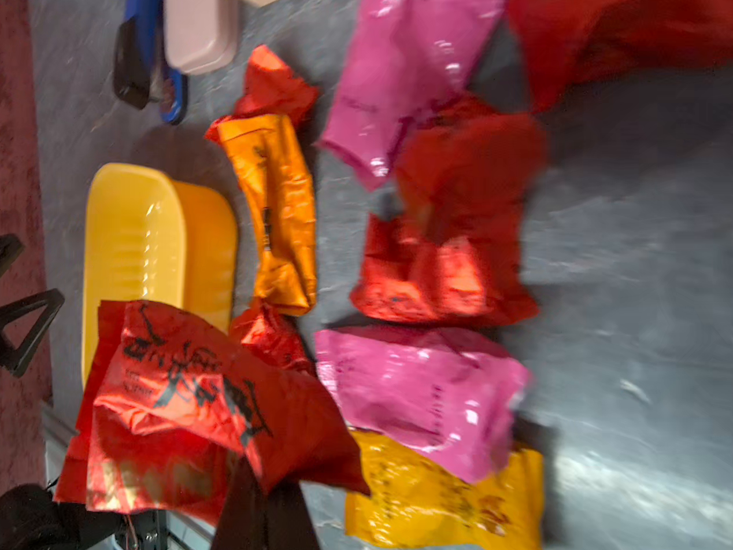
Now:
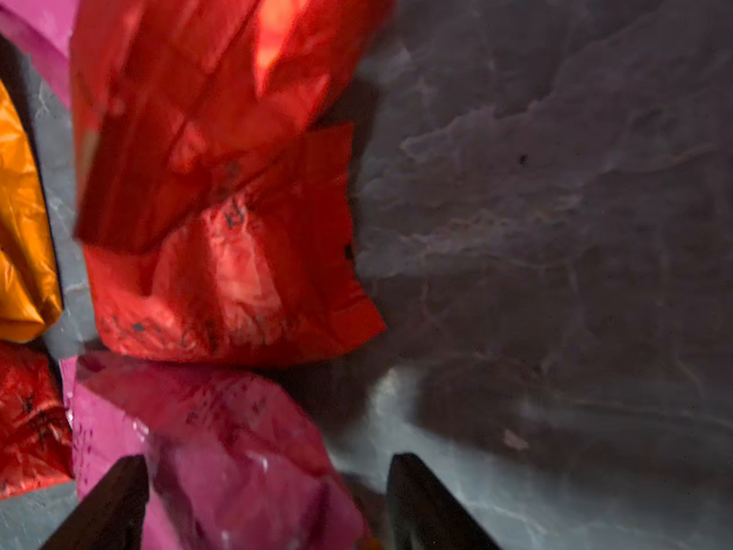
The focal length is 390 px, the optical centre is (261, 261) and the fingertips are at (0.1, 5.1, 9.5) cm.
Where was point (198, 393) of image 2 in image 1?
[430, 332]
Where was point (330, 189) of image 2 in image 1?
[508, 235]
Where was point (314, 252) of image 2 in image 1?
[498, 267]
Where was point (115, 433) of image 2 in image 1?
[376, 356]
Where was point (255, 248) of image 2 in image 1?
[468, 261]
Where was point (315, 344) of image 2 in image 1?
[497, 317]
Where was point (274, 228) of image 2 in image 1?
[479, 252]
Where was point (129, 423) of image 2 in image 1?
[389, 345]
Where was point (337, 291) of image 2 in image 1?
[511, 289]
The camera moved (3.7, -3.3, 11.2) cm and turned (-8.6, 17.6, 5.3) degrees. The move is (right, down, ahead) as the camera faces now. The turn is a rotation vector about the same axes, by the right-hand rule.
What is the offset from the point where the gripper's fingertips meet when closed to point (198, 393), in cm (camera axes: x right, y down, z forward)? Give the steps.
Same point in image 1: (430, 332)
Lens distortion: small
Without the rotation = (430, 332) rotated by (8.6, -17.6, -5.3) degrees = (302, 260)
Disparity in y = 260 - 393 = -133 px
Pixels from centre = 260 - 261 = -1 px
Depth = (focal length * move down - pixels from centre * move ahead) / disparity = (390 * (-3.3) - (-1) * 11.2) / (-133) = (-1287 - (-11.2)) / (-133) = -1275.8 / (-133) = 9.6 cm
Right of the camera: about -1.6 cm
Down from the camera: about 3.0 cm
From the fingertips = (right, down, depth) - fingertips = (-1.6, 3.0, 9.6) - (0.1, 5.1, 9.5) = (-1.7, -2.1, 0.1) cm
Between the fingers? maybe
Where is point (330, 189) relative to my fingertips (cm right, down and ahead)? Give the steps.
Same point in image 1: (508, 235)
Lens distortion: small
Without the rotation = (508, 235) rotated by (8.6, -17.6, -5.3) degrees = (362, 167)
Disparity in x = 362 - 330 = 32 px
Pixels from centre = 362 - 261 = 101 px
Depth = (focal length * move right - pixels from centre * move ahead) / disparity = (390 * 3.7 - 101 * 11.2) / 32 = (1443 - 1131.2) / 32 = 311.8 / 32 = 9.7 cm
Right of the camera = (x - centre x) * depth / focal length = (330 - 261) * 9.7 / 390 = 1.7 cm
Down from the camera = (y - centre y) * depth / focal length = (189 - 261) * 9.7 / 390 = -1.8 cm
From the fingertips = (right, down, depth) - fingertips = (1.7, -1.8, 9.7) - (0.1, 5.1, 9.5) = (1.6, -6.9, 0.2) cm
Between the fingers? no
